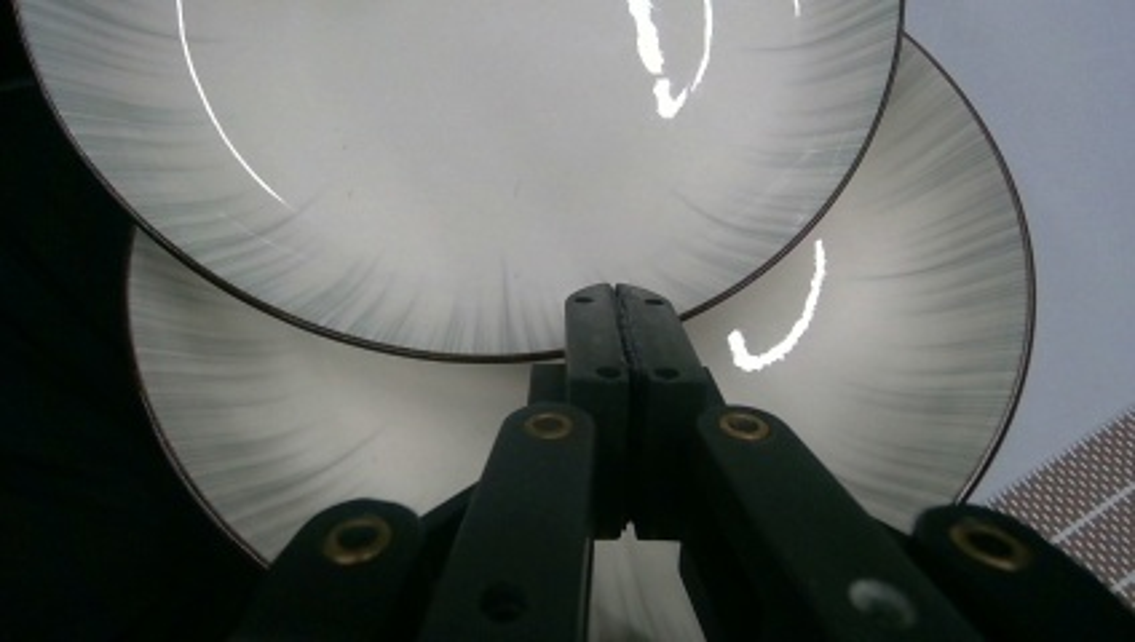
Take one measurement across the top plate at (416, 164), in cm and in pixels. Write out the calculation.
True size ~ 15.1 cm
Edge pixels: (108, 180), (841, 180)
Size in the image = 841 - 108 = 733 px
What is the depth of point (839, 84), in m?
0.14
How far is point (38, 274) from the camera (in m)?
0.20
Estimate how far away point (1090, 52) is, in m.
0.20
